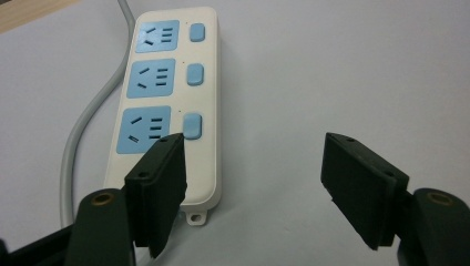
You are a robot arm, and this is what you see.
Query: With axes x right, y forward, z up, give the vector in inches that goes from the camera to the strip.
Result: -1.9, 6.6, 0.8
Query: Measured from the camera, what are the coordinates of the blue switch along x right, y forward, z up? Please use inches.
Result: -1.1, 6.2, 0.2
